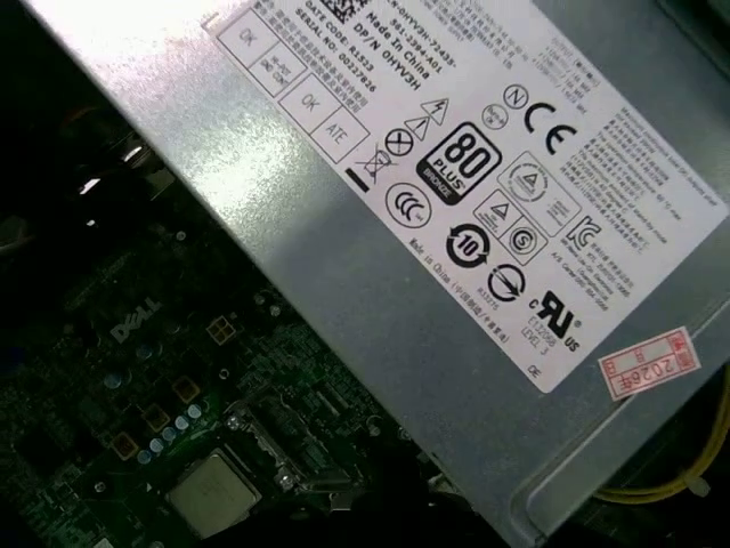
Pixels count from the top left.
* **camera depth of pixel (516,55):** 3 inches
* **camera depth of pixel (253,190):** 3 inches
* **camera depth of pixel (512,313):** 3 inches
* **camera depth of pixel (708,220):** 3 inches
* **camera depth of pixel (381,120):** 3 inches
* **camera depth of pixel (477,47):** 3 inches
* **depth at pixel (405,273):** 3 inches
